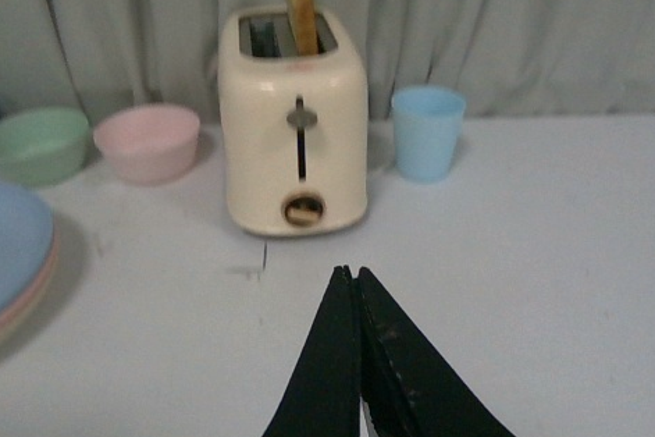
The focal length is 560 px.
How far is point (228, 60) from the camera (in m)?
0.48
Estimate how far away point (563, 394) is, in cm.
37.1
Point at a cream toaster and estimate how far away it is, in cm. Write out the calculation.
Location: (291, 107)
Endpoints: (222, 124), (367, 116)
Size in pixels = √((367 − 222)² + (124 − 116)²) = 145 px
Actual size ≈ 12.6 cm
Depth = focal length × actual size / size in pixels = 560 × 12.6 / 145 = 48.7 cm
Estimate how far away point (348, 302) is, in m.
0.09
